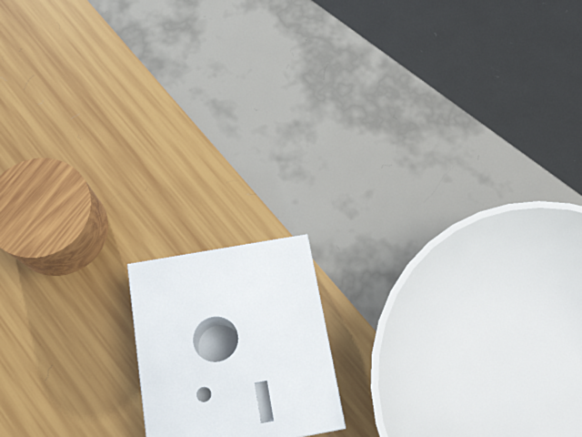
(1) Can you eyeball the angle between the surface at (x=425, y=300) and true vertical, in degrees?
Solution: 37 deg.
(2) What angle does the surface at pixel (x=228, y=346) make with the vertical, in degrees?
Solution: 90 deg.
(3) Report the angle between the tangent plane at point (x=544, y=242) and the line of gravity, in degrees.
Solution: 32 deg.
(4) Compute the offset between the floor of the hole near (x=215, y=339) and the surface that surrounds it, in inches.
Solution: 1 in.
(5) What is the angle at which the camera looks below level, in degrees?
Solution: 72 deg.
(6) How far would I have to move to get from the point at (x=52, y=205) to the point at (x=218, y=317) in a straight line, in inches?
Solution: 4 in.
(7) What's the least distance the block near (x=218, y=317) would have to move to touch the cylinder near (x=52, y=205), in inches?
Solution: 1 in.
